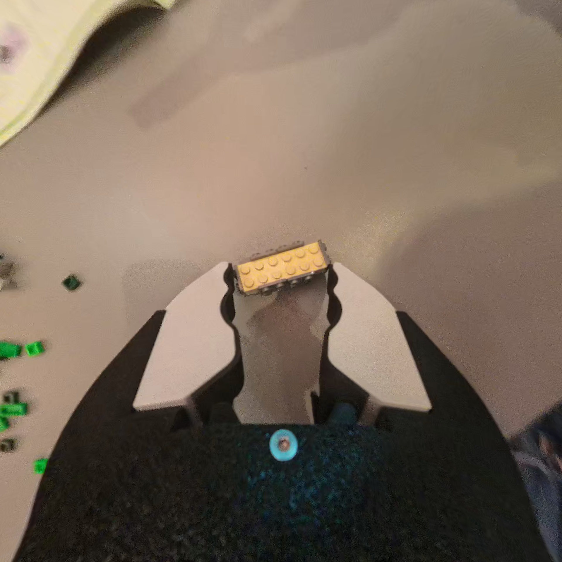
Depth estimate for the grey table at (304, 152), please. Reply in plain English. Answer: The camera sees the grey table at (304, 152) at a depth of 15.4 cm.
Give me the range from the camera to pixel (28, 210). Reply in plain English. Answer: In camera coordinates, pixel (28, 210) has a depth of 15.4 cm.
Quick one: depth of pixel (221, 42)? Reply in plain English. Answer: Along the camera's viewing axis, pixel (221, 42) is 15.1 cm out.
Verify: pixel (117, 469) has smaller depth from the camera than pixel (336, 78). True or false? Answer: True
